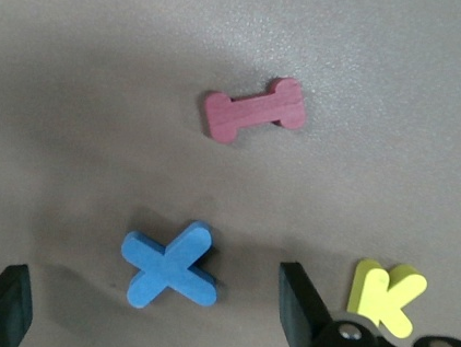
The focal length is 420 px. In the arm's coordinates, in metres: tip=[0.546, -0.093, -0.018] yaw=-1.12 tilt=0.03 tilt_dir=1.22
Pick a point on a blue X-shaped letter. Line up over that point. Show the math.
Blue X-shaped letter: pixel (165, 267)
Going straight down, the gripper lands at: (156, 269)
Offset right in the image: about 0.004 m
Offset up in the image: about 0.009 m
Image right, in the arm's axes = (cos(yaw), sin(yaw)) = (cos(-1.12), sin(-1.12)) = (0.436, -0.900)
Image up, in the arm's axes = (-sin(yaw), cos(yaw)) = (0.900, 0.436)
Move = offset right * image right + offset up * image up = 0.004 * (0.436, -0.900) + 0.009 * (0.900, 0.436) = (0.010, 0.000) m
New position = tip + move = (0.546, -0.093) + (0.010, 0.000) = (0.556, -0.093) m
Distance to move = sqrt(0.010^2 + 0.000^2) = 0.010 m
Lined up before moving (within 0.02 m)? 0.010 < 0.02, so yes
